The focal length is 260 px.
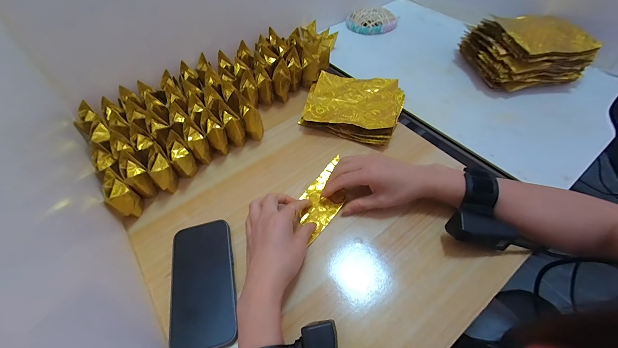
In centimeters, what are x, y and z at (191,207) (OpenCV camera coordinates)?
(-17.5, 4.9, 39.0)

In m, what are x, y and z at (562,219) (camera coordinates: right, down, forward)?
(0.283, 0.051, 0.294)

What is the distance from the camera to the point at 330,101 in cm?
47.8

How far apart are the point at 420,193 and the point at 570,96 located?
15.85 inches

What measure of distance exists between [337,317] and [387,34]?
2.090ft

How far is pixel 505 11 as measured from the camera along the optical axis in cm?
61.1

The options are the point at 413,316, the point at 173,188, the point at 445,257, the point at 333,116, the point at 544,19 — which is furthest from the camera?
the point at 544,19

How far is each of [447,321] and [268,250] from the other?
206mm

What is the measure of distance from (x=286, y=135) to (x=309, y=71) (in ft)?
0.455

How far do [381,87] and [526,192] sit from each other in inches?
11.21

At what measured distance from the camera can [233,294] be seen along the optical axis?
0.302 m

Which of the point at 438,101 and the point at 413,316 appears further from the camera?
the point at 438,101

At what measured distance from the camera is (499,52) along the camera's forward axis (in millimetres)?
466

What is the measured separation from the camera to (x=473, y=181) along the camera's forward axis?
0.322m

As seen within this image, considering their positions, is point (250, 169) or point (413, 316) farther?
point (250, 169)

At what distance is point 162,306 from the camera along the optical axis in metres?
0.308

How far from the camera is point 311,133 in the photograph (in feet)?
1.522

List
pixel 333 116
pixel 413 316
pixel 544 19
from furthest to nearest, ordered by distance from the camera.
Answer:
pixel 544 19
pixel 333 116
pixel 413 316

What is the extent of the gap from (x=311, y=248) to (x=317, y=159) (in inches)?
6.11

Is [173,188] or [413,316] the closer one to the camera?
[413,316]

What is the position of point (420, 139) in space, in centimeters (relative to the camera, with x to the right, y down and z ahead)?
(18.7, -5.9, 44.2)

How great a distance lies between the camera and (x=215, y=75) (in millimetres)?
497

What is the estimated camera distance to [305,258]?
335mm
